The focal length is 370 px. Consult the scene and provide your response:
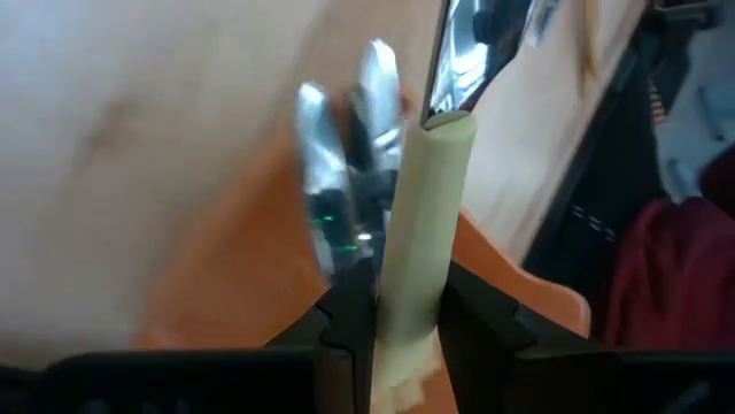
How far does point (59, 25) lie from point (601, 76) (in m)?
0.35

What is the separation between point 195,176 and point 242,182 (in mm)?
20

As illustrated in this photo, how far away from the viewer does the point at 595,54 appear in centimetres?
29.9

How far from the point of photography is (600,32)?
29.6 centimetres

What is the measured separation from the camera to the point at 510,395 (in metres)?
0.06

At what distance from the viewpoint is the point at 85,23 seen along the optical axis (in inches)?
5.06

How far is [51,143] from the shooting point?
0.13m

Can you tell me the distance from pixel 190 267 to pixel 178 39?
94 millimetres

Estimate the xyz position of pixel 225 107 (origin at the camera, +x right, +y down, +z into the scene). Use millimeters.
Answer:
(-62, -44, 159)

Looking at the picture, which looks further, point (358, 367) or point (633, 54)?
point (633, 54)

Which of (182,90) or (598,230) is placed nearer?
(182,90)

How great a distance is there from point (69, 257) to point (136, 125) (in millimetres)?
55

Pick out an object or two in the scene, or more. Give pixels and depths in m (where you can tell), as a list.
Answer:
- silver blade (473, 46)
- knife (427, 197): 0.072 m

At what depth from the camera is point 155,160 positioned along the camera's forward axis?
14.8cm

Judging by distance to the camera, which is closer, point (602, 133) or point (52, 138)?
point (52, 138)

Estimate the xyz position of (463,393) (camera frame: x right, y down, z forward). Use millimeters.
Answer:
(21, 41, 83)

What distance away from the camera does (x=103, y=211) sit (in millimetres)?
142

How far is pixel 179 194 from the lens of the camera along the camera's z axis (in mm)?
156
